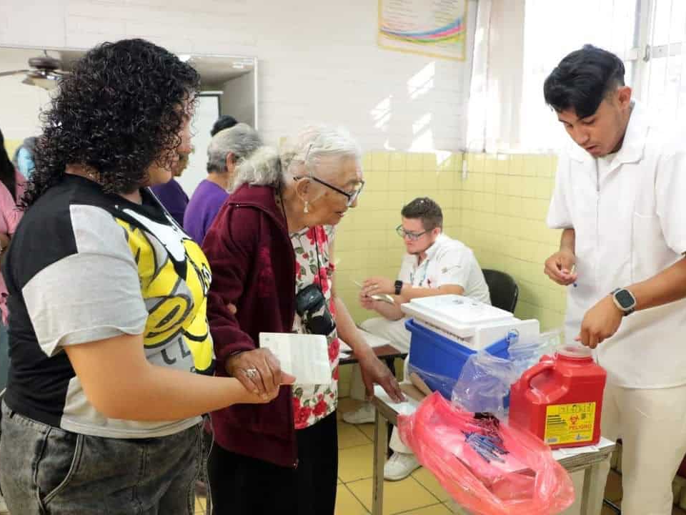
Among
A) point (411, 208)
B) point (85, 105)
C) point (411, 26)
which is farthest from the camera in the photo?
point (411, 26)

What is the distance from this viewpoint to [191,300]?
1.04 m

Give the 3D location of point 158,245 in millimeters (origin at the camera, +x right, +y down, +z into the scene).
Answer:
(-320, -20, 977)

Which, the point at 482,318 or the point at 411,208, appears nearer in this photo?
the point at 482,318

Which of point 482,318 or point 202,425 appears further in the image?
point 482,318

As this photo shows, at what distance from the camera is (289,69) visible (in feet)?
11.5

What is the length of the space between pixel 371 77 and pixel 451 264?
1.43 meters

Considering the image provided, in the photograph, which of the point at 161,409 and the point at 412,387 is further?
the point at 412,387

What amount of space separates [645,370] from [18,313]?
1.64 meters

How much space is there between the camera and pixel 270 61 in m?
3.46

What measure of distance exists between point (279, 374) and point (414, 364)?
0.86 meters

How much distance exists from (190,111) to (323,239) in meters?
0.73

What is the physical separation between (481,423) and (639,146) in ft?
3.00

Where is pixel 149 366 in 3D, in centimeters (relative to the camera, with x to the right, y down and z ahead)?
(-32, 18, 92)

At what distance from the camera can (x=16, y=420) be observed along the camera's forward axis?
101 centimetres

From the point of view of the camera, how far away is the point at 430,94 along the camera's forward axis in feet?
12.8

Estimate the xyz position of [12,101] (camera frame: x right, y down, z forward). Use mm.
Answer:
(-1715, -807, 2923)

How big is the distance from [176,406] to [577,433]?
1.10 meters

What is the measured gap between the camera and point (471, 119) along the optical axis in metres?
3.94

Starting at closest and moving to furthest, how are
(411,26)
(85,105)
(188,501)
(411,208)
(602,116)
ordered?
(85,105) → (188,501) → (602,116) → (411,208) → (411,26)

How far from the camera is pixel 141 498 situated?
3.52ft

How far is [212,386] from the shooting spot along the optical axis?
1.02 meters

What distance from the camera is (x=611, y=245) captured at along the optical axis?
174 cm
